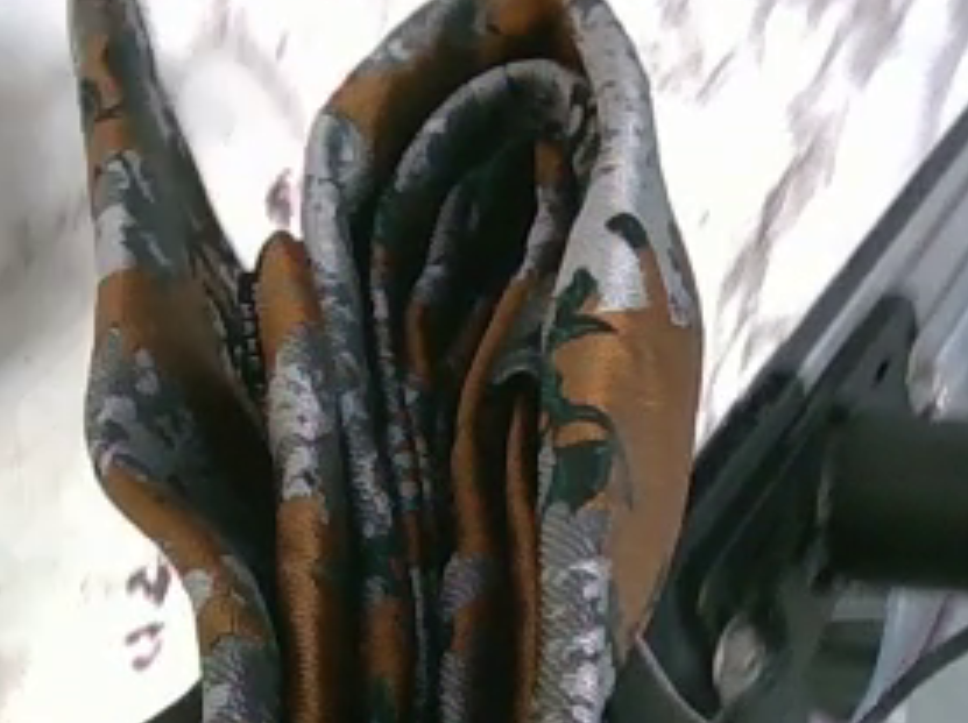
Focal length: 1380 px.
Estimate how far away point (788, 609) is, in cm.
45.8
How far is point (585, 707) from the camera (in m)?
0.094
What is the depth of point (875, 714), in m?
0.543
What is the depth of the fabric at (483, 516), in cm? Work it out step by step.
Real size ≈ 4.3 cm
Edge pixels: (148, 531), (679, 508)
Size in pixels = √((679 − 148)² + (531 − 508)²) = 531 px
Distance = focal length × real size ÷ size in pixels = 1380 × 4.3 ÷ 531 = 11.2 cm
